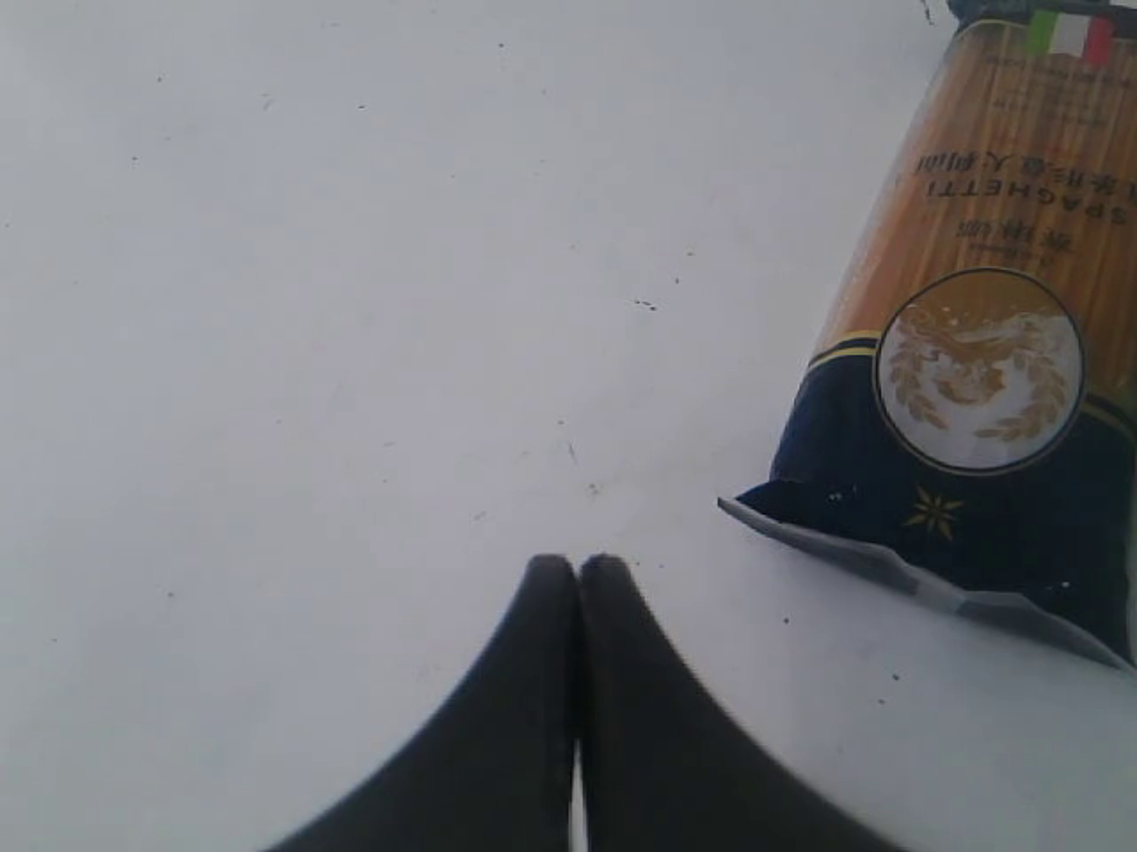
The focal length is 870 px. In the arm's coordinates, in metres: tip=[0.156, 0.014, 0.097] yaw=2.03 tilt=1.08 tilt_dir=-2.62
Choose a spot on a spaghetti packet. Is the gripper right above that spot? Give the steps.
Spaghetti packet: at (986, 339)
Spot straight below the gripper: (633, 837)
Offset right in the picture ≈ 0.107 m
Offset up in the picture ≈ 0.118 m
Picture right, in the arm's axes = (cos(yaw), sin(yaw)) = (cos(2.03), sin(2.03)) = (-0.443, 0.896)
Picture up, in the arm's axes = (-sin(yaw), cos(yaw)) = (-0.896, -0.443)
Move = offset right · picture right + offset up · picture up = 0.107 · (-0.443, 0.896) + 0.118 · (-0.896, -0.443) = (-0.153, 0.044) m
New position = tip + move = (0.156, 0.014) + (-0.153, 0.044) = (0.003, 0.058) m
Length of the move = √((-0.153)² + 0.044²) = 0.159 m
Lined up (within 0.02 m)? 0.159 ≥ 0.02, so no
